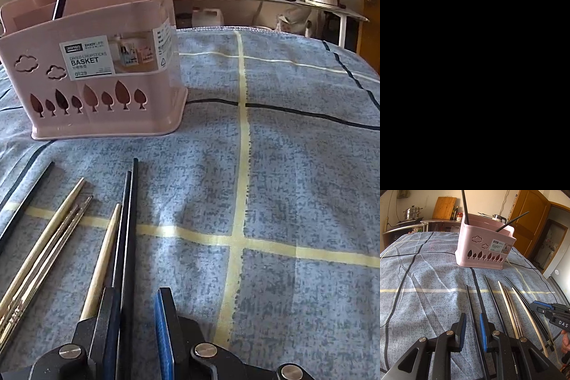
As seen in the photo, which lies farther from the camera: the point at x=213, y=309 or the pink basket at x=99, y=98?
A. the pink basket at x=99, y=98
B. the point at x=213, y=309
A
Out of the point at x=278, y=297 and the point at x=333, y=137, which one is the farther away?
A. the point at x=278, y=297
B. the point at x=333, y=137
B
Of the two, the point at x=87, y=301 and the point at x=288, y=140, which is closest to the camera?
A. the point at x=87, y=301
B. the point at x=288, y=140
A
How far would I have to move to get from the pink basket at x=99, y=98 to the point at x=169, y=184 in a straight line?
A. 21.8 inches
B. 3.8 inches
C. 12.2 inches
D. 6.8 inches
B
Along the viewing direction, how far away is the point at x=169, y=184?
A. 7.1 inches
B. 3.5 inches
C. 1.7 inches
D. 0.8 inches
A
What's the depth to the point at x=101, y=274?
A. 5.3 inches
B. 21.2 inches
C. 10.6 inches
A
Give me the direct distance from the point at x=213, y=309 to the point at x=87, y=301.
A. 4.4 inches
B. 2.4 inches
B
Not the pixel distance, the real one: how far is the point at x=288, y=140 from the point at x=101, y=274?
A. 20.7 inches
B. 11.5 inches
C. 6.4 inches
C
